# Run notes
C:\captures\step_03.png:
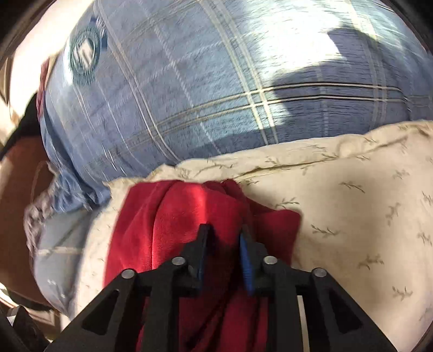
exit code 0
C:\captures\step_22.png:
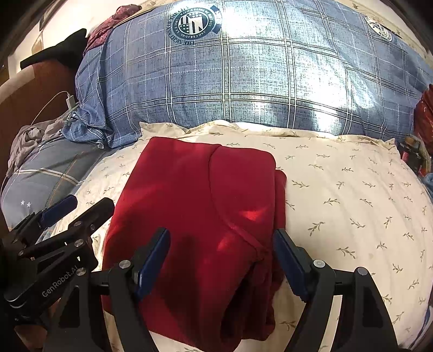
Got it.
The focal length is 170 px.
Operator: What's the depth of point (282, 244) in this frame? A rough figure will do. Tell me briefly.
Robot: The camera is 0.09 meters from point (282, 244).
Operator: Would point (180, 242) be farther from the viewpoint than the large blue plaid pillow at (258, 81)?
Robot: no
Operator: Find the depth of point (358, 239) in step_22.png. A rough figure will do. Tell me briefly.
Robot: I'd say 0.14 meters.
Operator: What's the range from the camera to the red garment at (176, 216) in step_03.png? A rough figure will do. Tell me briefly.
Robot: I'd say 0.13 meters.
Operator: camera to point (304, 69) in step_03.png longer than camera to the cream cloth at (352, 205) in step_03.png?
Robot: yes
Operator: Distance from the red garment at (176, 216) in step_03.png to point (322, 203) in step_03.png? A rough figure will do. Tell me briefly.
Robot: Close to 0.13 meters.
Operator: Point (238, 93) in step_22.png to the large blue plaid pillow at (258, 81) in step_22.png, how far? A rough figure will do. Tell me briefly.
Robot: Looks like 0.06 meters.
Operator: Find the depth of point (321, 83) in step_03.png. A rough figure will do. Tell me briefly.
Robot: It's about 0.14 meters away.
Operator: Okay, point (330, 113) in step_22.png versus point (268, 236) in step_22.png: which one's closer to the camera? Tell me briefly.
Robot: Point (268, 236) in step_22.png is in front.
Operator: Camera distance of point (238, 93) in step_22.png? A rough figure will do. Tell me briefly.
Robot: Roughly 0.36 meters.
